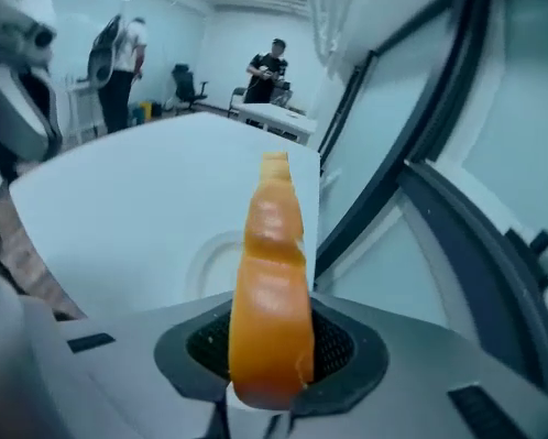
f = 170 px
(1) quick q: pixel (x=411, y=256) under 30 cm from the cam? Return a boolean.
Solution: false
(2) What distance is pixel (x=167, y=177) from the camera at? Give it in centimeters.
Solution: 27.7 cm
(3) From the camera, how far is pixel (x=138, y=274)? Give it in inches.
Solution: 5.9 in
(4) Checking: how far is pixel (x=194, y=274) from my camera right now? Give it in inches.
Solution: 6.9 in
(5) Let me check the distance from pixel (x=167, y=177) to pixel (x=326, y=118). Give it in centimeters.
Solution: 319.9 cm
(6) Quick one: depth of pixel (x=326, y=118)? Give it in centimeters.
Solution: 267.6 cm
